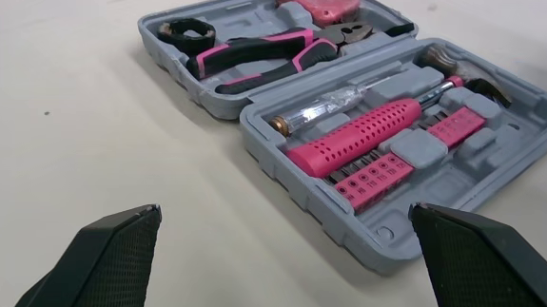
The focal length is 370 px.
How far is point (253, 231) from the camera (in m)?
0.17
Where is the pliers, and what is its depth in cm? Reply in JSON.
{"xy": [308, 47], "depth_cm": 26.5}
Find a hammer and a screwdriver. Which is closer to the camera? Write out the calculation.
Hammer: at (435, 56), depth: about 27.7 cm
Screwdriver: at (322, 155), depth: about 19.2 cm
Comparison: 19.2 < 27.7
Closer: screwdriver
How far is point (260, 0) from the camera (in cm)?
32.1
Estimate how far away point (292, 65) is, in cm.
25.1
